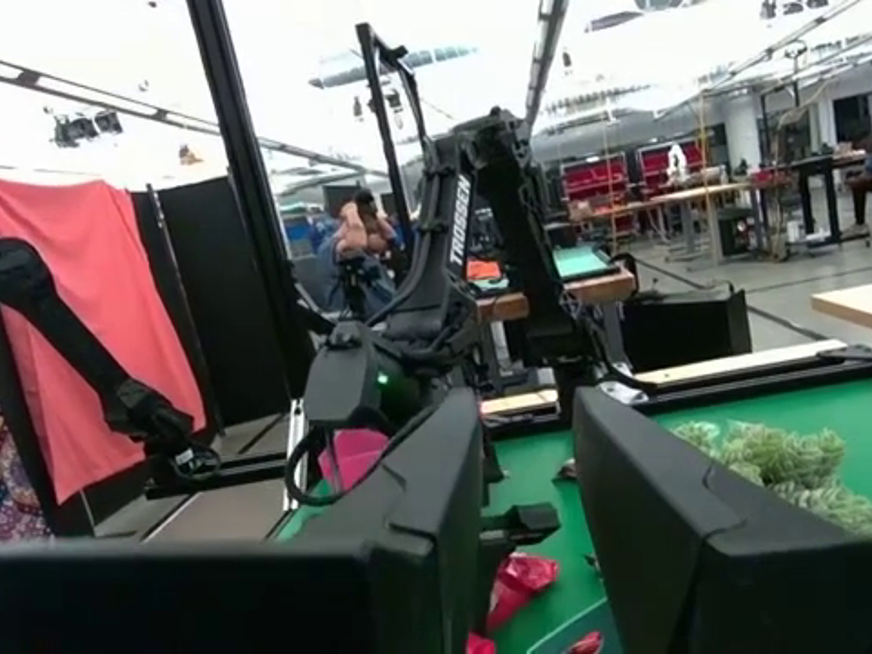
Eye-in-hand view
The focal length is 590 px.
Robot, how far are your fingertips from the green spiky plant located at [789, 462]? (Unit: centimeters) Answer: It measures 26.2 cm.
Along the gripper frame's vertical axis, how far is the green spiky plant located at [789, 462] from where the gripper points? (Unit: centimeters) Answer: Go 12.2 cm down.
